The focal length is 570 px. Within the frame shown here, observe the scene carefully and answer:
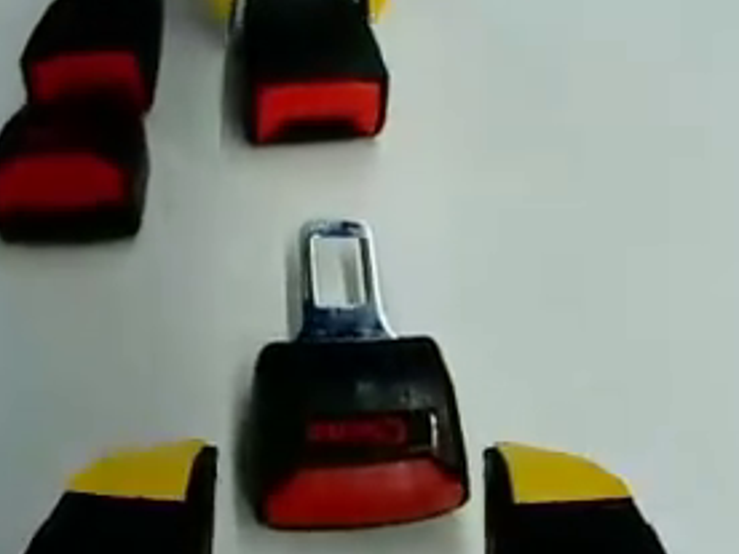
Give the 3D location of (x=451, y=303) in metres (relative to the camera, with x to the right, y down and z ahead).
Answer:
(0.025, 0.009, 0.177)

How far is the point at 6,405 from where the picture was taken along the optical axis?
139mm

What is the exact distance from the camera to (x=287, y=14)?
0.634ft

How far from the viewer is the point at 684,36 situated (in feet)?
0.92

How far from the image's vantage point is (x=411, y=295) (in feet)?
0.58

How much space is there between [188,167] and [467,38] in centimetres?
14.2

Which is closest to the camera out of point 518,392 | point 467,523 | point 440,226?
point 467,523

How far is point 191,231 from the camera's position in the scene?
17.7cm

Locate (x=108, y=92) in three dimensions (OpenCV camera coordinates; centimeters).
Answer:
(-9.2, -6.3, 17.7)

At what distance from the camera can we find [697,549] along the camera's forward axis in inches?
5.63

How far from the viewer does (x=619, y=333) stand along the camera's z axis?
17.8 cm

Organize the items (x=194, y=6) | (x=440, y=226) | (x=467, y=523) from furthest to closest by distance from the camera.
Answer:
(x=194, y=6), (x=440, y=226), (x=467, y=523)

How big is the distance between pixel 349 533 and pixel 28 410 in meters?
0.10

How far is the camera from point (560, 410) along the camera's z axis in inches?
6.43

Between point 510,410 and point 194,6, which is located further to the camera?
point 194,6

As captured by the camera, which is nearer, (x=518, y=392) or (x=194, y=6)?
(x=518, y=392)

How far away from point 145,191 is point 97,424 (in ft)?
0.25

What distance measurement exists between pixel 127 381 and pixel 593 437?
0.14 metres

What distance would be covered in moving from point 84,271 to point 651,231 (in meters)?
0.20

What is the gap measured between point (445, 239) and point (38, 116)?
0.14 m

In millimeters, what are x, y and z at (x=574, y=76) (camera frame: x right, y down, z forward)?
(98, -90, 242)

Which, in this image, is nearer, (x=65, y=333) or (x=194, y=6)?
(x=65, y=333)

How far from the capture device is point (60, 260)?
16.4 centimetres
